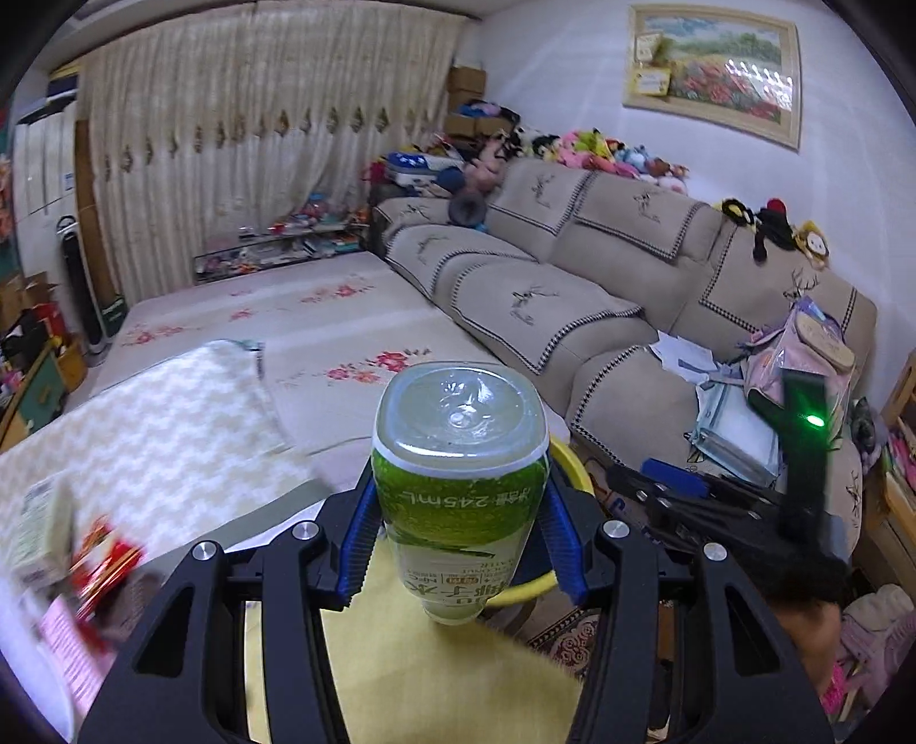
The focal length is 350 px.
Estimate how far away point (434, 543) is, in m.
0.10
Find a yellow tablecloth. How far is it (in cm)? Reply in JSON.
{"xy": [401, 676], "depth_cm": 15.5}
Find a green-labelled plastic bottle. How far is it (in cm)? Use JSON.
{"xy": [458, 481], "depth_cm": 8.6}
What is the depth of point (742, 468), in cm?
59.2
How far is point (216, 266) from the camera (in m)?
1.93
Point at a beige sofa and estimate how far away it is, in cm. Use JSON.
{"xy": [573, 298], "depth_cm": 119.6}
